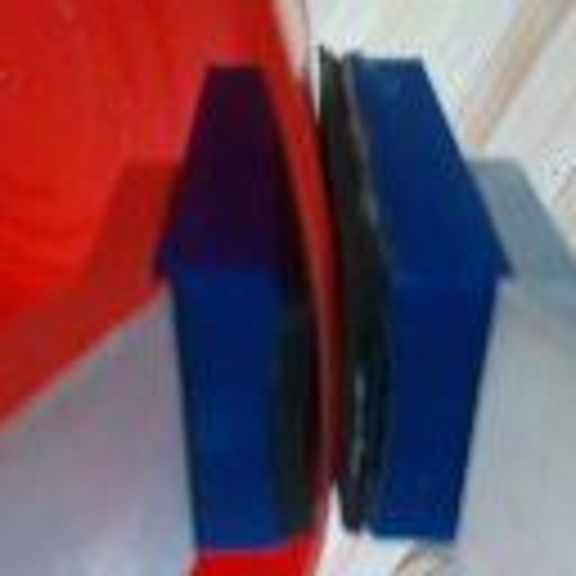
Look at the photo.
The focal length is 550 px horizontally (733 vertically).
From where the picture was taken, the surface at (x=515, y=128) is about 16 inches away.
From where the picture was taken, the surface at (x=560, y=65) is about 15 inches away.
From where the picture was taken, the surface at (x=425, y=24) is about 14 inches away.
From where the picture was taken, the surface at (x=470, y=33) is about 14 inches away.
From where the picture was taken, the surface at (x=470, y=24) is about 14 inches away.
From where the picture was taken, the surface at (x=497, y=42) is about 15 inches away.
